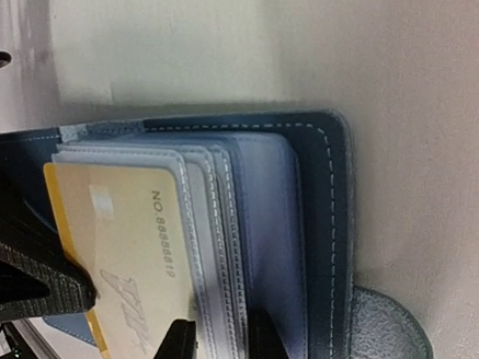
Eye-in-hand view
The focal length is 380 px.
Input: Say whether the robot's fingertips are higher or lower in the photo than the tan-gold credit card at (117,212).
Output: In the photo, the robot's fingertips appear lower than the tan-gold credit card at (117,212).
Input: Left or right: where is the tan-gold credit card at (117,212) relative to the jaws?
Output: Going by the photo, left.
